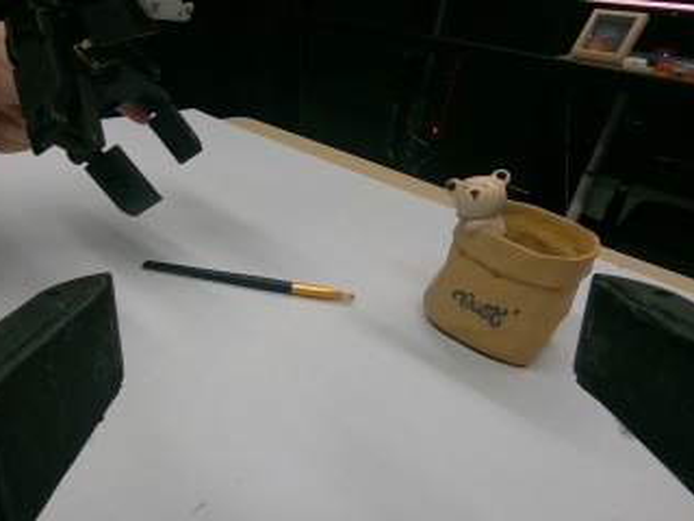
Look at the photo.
Is distance camera to the pen at (243, 281) smaller than 60 cm? Return JSON. -> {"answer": true}
Okay, point (669, 350) versus point (5, 48): which one's closer to the camera? Return JSON. -> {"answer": "point (669, 350)"}
Is point (361, 70) at a shallower depth than point (673, 324)? Return JSON. -> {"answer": false}
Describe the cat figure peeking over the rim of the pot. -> The figure on the rim is a pale bear with rounded ears, not a cat.
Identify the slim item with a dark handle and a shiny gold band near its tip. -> It is a paintbrush.
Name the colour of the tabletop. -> The tabletop is white, with a light tan edge.
